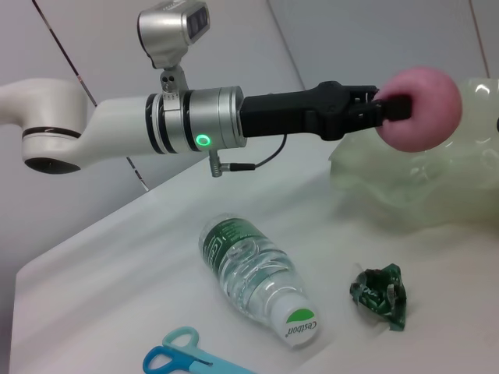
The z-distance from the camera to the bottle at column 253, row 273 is 36cm.
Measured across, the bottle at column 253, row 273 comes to 6cm.
